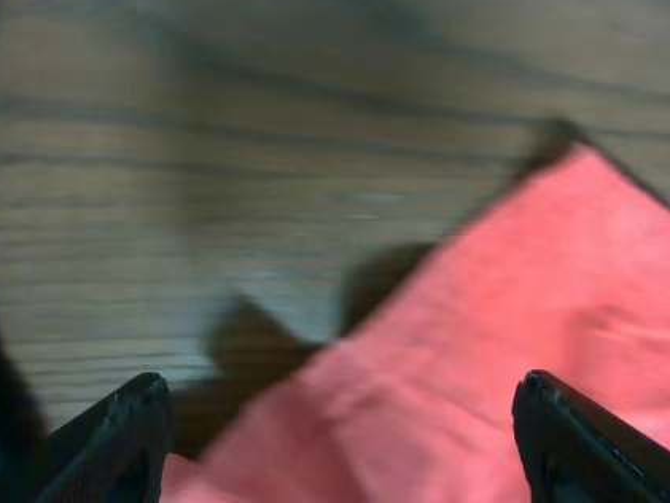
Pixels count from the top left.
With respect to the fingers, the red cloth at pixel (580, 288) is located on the right.
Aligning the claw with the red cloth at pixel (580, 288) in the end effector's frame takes 7.9 centimetres right and 2.5 centimetres down.
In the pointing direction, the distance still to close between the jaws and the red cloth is 7.4 centimetres.
